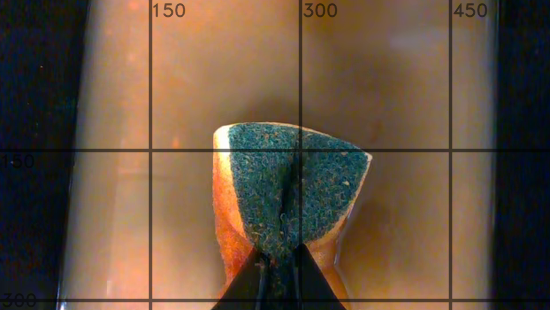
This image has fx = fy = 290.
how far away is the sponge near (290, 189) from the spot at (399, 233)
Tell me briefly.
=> Just about 5.2 centimeters.
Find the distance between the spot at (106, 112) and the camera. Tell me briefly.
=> Close to 13.3 centimeters.
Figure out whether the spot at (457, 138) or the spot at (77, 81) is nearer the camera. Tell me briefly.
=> The spot at (457, 138) is nearer.
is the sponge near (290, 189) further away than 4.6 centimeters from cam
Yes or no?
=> Yes
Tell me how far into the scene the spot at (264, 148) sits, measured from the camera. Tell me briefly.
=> 9.3 centimeters from the camera.
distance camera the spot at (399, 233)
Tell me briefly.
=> Depth: 11.2 centimeters.
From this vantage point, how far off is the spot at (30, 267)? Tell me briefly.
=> About 11.5 centimeters from the camera.
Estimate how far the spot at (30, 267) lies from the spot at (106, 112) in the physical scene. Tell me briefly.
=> Just about 7.0 centimeters.
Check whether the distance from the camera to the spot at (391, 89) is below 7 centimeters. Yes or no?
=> No
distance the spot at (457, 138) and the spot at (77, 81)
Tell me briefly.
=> Estimated: 16.4 centimeters.
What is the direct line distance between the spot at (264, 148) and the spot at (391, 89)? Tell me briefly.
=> It comes to 6.0 centimeters.
